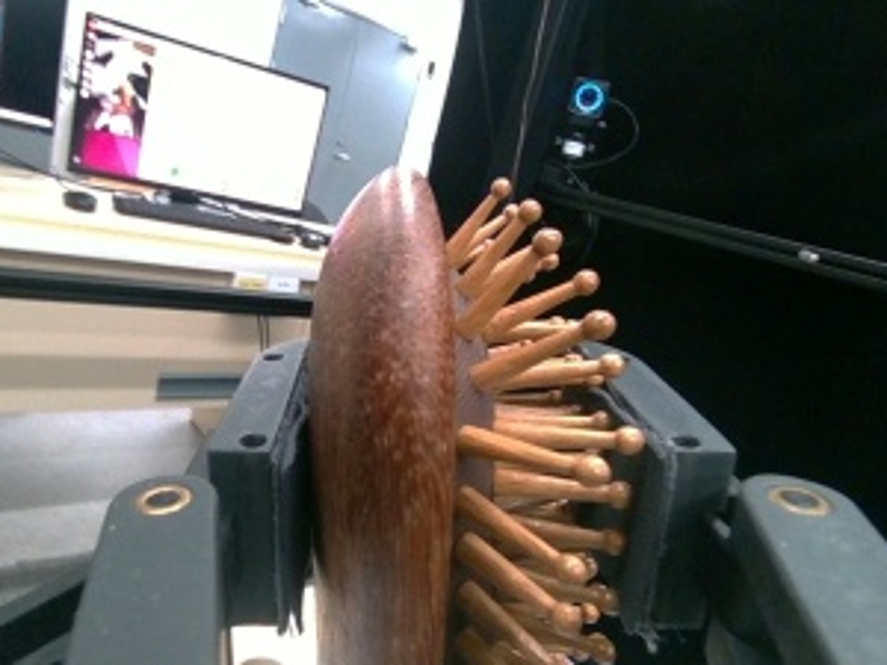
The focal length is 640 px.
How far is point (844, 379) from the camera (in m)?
1.029
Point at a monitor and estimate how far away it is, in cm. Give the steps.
Pixel: (193, 125)
Edge pixels: (75, 91), (318, 141)
Span in pixels = sqrt((318 - 75)^2 + (141 - 91)^2) = 248 px
True span: about 61.0 cm
Distance from the camera = focal length * true span / span in pixels = 640 * 61.0 / 248 = 157.4 cm
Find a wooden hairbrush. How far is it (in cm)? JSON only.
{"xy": [474, 362], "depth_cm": 10.8}
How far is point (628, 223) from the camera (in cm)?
133.8
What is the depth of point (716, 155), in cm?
118.9
